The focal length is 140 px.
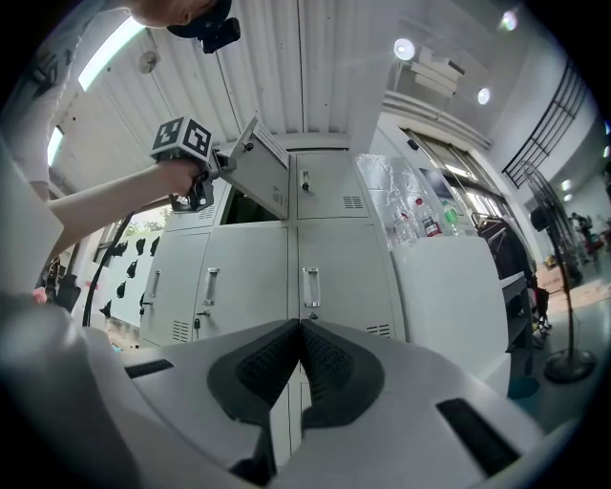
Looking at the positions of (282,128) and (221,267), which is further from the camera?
(282,128)

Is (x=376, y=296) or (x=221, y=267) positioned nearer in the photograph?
(x=376, y=296)

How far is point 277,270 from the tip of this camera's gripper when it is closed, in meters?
0.306

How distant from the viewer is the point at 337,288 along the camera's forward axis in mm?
377

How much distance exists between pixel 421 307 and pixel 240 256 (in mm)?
540

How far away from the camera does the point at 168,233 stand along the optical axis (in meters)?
0.486

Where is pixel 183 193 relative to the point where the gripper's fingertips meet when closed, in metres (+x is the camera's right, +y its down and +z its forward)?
(-0.211, -0.156, 0.107)

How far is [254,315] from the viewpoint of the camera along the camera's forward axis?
0.355 metres

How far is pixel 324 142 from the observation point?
135.3cm

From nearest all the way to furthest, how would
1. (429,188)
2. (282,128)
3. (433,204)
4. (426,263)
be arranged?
(426,263) → (433,204) → (429,188) → (282,128)

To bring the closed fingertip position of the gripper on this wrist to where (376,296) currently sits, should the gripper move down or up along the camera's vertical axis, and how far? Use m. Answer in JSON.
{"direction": "down", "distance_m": 0.078}

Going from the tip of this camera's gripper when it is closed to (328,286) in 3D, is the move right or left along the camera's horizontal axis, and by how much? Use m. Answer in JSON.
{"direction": "right", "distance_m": 0.081}

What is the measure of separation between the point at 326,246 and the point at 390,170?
678mm

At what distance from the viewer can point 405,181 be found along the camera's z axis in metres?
0.652

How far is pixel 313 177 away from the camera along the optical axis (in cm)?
57.3

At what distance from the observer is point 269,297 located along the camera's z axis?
14.75 inches

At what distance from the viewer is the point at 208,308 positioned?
363mm

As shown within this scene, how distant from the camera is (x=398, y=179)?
66.2 cm

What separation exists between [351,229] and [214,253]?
0.459 m

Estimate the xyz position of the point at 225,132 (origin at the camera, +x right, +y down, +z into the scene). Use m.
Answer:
(-0.873, -1.344, 1.283)

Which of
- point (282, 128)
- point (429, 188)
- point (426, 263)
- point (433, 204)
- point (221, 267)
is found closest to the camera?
point (426, 263)

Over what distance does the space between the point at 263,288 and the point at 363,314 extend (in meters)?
0.278

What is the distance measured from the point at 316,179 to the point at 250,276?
45.7cm

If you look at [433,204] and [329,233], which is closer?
[329,233]

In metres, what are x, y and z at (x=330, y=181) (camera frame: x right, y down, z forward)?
(0.120, -0.275, 0.557)

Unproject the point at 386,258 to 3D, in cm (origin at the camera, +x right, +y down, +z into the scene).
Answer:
(25.9, 2.9, 40.6)

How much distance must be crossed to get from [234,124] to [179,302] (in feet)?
5.924
